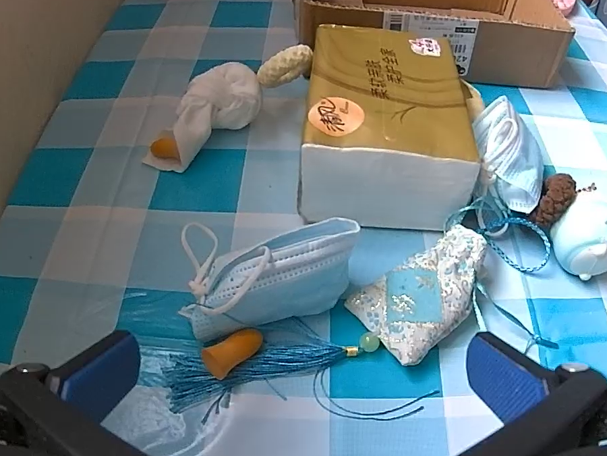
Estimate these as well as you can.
What's the grasp width for the cardboard box at (x=390, y=155) in cm?
9.0 centimeters, roughly.
Tell me the distance from the viewpoint to the blue-and-white checked cloth. I need it in cm.
Maybe 27.5 centimeters.
